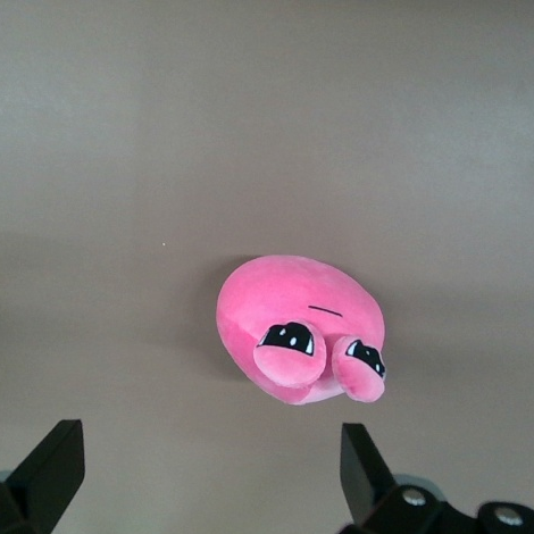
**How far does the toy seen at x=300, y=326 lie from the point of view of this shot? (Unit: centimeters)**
Maybe 39.0 centimetres.

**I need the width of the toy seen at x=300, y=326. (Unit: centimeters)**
Maybe 17.5 centimetres.

